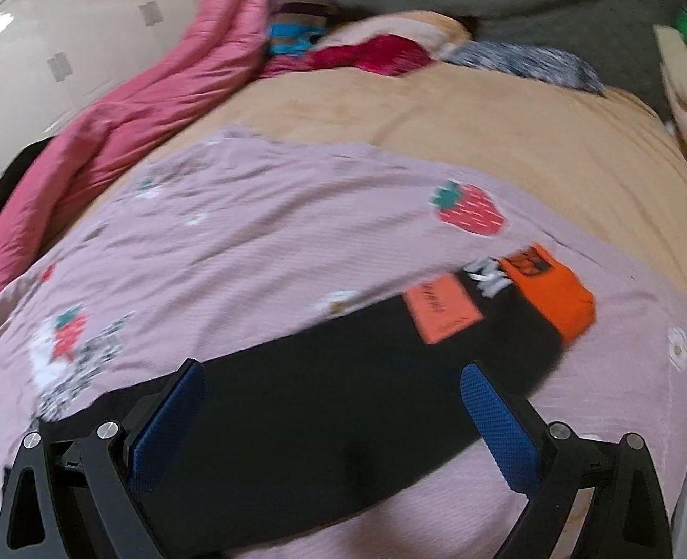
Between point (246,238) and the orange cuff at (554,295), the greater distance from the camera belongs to point (246,238).
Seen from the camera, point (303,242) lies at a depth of 10.7 in.
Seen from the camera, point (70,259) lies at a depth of 15.5 in.
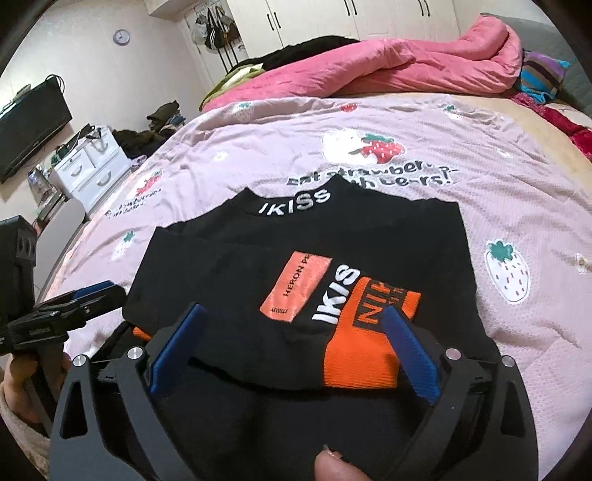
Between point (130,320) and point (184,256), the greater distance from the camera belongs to point (184,256).
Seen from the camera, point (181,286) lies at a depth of 8.8 in.
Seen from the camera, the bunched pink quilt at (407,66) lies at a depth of 22.4 in.
